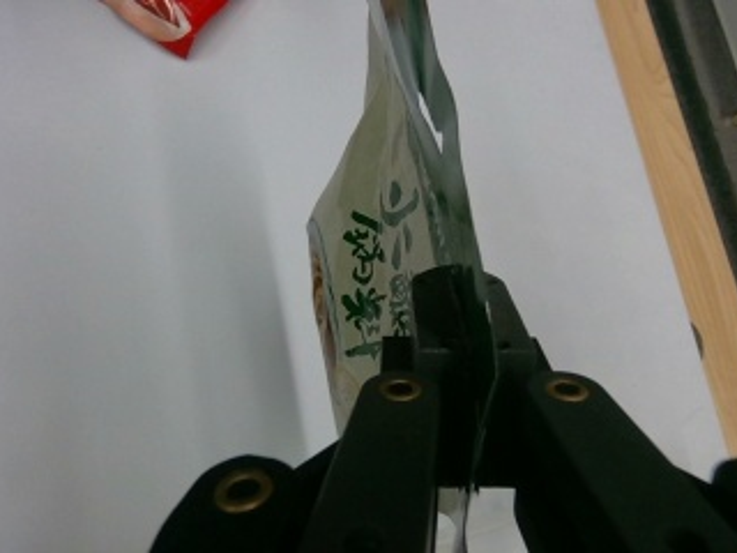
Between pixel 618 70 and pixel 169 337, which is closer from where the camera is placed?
pixel 169 337

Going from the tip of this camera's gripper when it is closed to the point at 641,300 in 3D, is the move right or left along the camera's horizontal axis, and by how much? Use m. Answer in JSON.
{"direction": "right", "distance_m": 0.202}

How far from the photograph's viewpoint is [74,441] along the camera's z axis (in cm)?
28.2

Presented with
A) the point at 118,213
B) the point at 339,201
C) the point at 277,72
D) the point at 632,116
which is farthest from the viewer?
the point at 632,116

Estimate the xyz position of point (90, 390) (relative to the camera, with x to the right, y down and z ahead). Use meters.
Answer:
(-0.153, 0.063, 0.290)

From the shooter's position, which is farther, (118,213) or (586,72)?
(586,72)

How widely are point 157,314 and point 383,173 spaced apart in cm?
21.9

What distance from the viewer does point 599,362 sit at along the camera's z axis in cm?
36.4

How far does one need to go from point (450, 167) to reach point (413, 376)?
0.137 ft

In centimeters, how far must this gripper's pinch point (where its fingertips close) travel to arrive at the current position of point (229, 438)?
22.9

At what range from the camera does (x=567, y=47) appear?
1.409 feet

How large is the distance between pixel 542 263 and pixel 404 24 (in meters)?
0.304

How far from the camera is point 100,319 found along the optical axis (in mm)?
299

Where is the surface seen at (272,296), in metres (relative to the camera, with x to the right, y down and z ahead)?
(-0.060, 0.012, 0.323)

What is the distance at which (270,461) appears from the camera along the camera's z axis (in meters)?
0.063

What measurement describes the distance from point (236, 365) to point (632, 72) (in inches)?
17.64

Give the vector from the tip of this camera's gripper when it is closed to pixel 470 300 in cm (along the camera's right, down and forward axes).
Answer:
(0.0, -0.2, -2.3)

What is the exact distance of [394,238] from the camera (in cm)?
13.6

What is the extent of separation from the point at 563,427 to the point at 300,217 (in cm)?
29.2

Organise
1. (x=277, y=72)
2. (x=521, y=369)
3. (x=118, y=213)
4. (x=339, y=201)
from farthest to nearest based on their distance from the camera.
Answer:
(x=277, y=72)
(x=118, y=213)
(x=339, y=201)
(x=521, y=369)

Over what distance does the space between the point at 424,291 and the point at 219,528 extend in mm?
59

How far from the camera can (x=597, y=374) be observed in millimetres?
361

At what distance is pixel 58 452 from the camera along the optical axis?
280 mm

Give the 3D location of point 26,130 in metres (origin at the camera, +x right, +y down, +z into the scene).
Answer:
(-0.203, -0.088, 0.315)

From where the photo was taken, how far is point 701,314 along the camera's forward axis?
42.0 cm

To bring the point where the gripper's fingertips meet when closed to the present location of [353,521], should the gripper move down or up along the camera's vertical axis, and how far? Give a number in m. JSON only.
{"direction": "down", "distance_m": 0.018}
